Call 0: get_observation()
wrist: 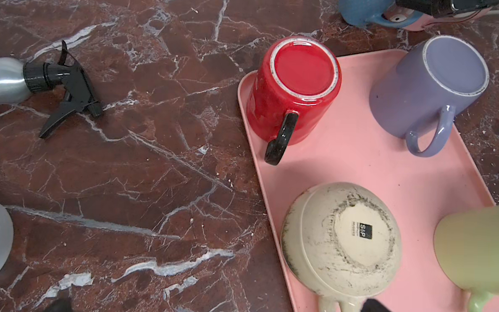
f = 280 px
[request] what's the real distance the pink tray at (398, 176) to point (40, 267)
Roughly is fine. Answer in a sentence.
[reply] My estimate is 41 centimetres.
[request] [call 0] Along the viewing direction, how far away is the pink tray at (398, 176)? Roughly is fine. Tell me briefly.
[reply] Depth: 37 centimetres.
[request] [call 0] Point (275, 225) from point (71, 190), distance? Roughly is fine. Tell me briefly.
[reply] Straight line: 23 centimetres.
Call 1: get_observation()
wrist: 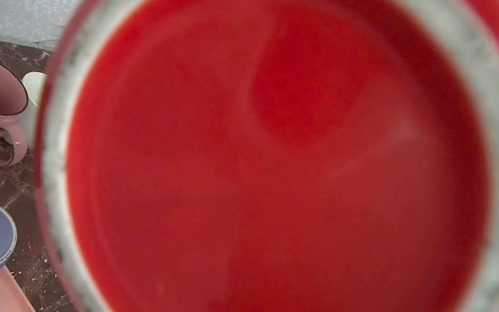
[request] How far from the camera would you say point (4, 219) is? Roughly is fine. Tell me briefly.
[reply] Roughly 28 centimetres from the viewpoint.
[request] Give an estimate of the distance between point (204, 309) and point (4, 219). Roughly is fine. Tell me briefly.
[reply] About 34 centimetres apart.
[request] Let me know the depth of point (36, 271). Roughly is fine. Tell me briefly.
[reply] Approximately 36 centimetres.
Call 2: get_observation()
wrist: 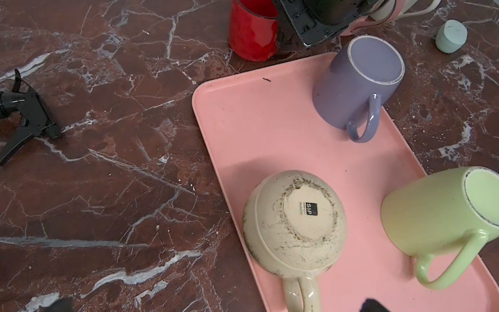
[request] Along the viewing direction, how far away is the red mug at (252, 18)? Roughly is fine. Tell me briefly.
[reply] Somewhere near 37 centimetres.
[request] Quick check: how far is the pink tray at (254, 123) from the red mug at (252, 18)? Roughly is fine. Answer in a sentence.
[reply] That's roughly 13 centimetres.
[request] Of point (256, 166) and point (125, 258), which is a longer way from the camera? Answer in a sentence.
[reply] Point (256, 166) is the more distant one.
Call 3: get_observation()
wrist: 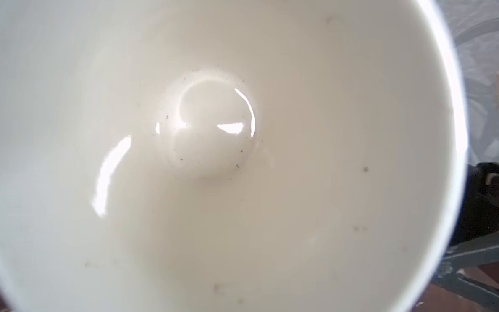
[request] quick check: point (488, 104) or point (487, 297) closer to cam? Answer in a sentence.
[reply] The nearer one is point (487, 297).
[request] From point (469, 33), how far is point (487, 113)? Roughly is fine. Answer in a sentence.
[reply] The distance is about 16 centimetres.
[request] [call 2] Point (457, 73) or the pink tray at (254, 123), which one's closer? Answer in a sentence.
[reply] The pink tray at (254, 123) is the nearer one.
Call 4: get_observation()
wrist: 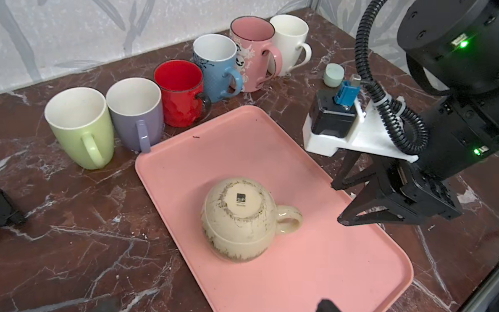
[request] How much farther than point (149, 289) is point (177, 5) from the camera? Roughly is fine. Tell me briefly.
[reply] Around 32 centimetres deeper.
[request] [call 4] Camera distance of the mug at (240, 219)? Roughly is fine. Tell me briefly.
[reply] Approximately 33 centimetres.
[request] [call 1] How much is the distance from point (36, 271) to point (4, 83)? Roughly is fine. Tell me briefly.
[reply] About 24 centimetres, straight-line.
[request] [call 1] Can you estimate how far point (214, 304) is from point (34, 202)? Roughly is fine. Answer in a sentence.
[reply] My estimate is 47 centimetres.
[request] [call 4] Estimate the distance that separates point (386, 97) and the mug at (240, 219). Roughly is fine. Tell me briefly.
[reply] ~19 centimetres
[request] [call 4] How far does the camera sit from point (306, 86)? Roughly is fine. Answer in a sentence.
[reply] I'd estimate 66 centimetres.
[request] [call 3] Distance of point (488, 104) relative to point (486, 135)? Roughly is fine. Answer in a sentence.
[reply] That's roughly 6 centimetres.
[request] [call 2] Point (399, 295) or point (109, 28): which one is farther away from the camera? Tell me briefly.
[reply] Farther: point (109, 28)
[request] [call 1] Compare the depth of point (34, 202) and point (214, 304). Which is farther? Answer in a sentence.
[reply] Point (34, 202) sits farther back.
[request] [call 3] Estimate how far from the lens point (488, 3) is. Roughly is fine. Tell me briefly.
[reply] Roughly 63 centimetres from the viewpoint.
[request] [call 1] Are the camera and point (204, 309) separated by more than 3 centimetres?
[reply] yes
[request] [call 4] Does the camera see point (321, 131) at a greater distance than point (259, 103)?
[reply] no
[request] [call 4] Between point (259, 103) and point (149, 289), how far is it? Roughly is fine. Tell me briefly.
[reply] 39 centimetres or so.
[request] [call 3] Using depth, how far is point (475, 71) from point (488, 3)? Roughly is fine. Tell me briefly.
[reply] About 13 centimetres.
